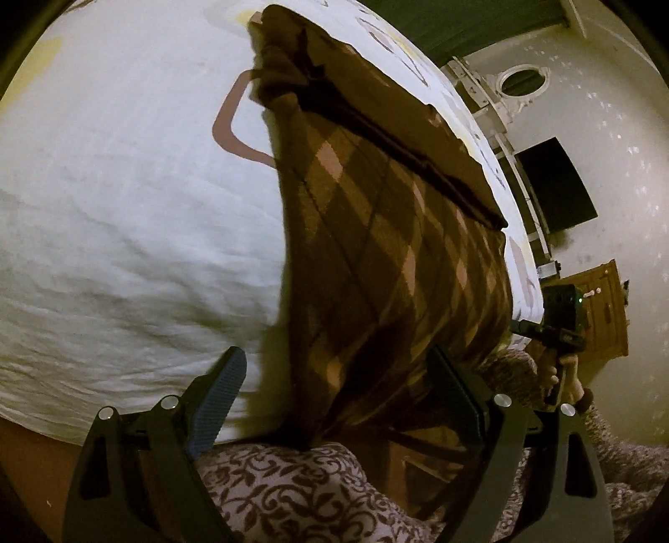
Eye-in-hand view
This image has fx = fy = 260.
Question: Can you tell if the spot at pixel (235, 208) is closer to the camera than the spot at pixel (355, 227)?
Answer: Yep

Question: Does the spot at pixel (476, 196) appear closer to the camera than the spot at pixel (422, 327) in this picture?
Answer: Nope

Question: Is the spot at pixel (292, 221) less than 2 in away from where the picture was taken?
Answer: Nope

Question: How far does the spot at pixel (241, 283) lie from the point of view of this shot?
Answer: 3.4 in

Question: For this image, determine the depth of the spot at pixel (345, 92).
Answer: 5.3 in

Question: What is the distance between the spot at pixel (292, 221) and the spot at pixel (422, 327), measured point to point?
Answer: 3.9 in

